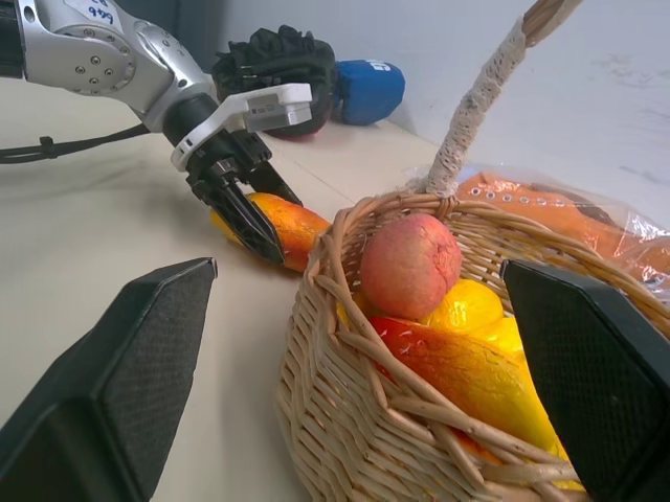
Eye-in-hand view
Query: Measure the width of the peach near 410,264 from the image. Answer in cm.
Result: Close to 6.3 centimetres.
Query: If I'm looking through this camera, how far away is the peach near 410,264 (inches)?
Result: 9.3 inches.
